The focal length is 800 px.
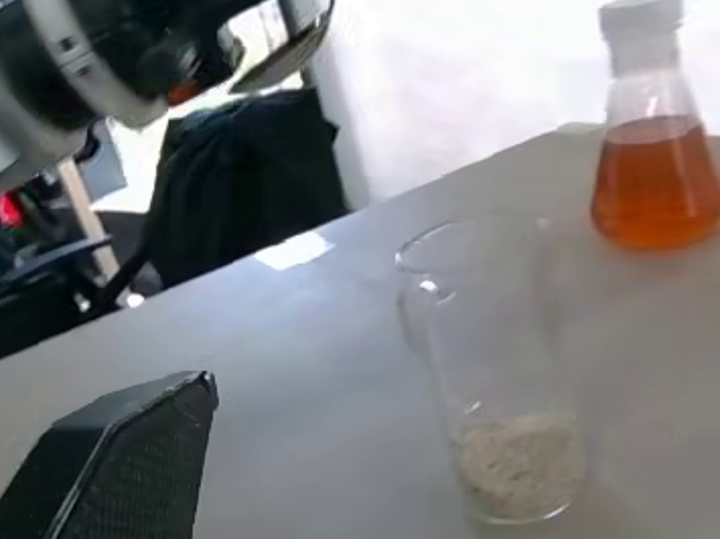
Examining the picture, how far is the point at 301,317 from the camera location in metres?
0.646

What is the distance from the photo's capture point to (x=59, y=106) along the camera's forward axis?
31.3cm

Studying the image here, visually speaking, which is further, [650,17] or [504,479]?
[650,17]

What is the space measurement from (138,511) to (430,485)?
0.335 m

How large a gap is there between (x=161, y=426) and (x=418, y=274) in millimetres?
267

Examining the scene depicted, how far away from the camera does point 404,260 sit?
355 mm

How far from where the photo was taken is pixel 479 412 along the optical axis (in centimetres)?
35.4

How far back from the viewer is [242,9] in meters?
0.302

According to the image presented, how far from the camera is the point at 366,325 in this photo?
0.596 m

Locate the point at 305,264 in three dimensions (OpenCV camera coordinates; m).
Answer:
(-0.050, -0.004, 0.761)

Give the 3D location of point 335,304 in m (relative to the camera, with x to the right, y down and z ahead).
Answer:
(-0.018, 0.029, 0.649)

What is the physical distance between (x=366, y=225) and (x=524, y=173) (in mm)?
175

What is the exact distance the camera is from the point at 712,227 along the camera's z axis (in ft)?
1.845

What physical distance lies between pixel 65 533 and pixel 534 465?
315 millimetres

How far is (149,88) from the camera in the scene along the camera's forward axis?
12.07 inches

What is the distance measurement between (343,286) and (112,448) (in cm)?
61.2

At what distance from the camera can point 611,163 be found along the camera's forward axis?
1.918ft

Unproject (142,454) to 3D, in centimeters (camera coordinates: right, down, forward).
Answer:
(-2.1, 1.8, 7.8)
